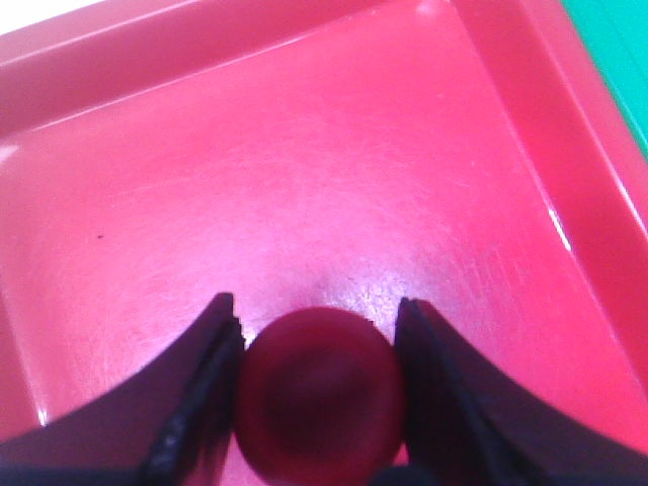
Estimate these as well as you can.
<question>Tell me the distance between the camera and the surface at (x=24, y=133). Measure in mm.</question>
<answer>209 mm</answer>
<question>Hey, which is nearer the camera, the surface at (x=198, y=447) or the surface at (x=184, y=297)?</question>
<answer>the surface at (x=198, y=447)</answer>
<question>The surface at (x=535, y=390) is how far from the camera? Measure in mm.</question>
<answer>188 mm</answer>
<question>Which is further into the scene, the surface at (x=146, y=374) or the surface at (x=89, y=325)?</question>
<answer>the surface at (x=89, y=325)</answer>
<question>what depth is the surface at (x=565, y=123) at
Measure in mm.</question>
<answer>190 mm</answer>
